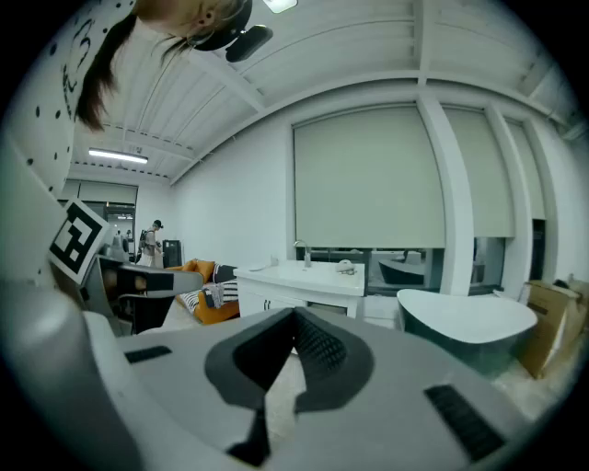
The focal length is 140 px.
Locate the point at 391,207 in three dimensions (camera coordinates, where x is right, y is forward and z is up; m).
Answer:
(0.897, 1.159, 0.267)

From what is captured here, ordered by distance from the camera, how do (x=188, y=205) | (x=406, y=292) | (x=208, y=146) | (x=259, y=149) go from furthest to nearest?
(x=188, y=205) → (x=208, y=146) → (x=259, y=149) → (x=406, y=292)

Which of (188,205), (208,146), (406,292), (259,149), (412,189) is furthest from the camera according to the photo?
(188,205)

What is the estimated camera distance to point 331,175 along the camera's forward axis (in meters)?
1.401

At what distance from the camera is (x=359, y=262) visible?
1.821 m

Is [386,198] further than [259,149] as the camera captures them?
No

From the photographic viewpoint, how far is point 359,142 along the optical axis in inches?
49.41

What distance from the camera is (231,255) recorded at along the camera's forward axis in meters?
1.846

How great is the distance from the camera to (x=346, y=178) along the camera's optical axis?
4.379 feet

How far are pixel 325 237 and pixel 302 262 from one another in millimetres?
360

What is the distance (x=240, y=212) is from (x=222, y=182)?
705 mm

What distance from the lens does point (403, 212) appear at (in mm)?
1111

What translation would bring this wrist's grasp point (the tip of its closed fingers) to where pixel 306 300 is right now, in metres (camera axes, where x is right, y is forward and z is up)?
(0.066, 0.755, -0.372)

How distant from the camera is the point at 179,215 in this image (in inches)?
108.24

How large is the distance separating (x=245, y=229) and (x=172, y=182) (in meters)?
3.121

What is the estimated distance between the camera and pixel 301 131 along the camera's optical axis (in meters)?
1.543

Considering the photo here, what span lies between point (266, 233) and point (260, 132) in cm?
137.5

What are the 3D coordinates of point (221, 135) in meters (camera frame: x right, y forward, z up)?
(-1.187, 1.751, 1.571)

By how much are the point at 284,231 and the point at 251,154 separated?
1.178m

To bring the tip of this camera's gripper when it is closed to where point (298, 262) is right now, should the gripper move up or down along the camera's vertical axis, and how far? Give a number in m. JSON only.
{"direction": "down", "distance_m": 0.217}

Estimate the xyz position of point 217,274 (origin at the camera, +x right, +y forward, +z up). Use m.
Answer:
(-1.171, 1.855, -0.579)

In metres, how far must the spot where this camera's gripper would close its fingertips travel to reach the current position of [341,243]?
1.348

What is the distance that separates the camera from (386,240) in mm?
1189

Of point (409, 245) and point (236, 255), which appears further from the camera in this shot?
point (236, 255)

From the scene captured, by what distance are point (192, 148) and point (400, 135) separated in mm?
3241

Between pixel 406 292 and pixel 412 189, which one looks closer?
pixel 406 292

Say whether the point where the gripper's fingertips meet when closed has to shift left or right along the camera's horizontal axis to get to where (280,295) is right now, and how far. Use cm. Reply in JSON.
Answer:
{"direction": "left", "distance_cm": 11.3}
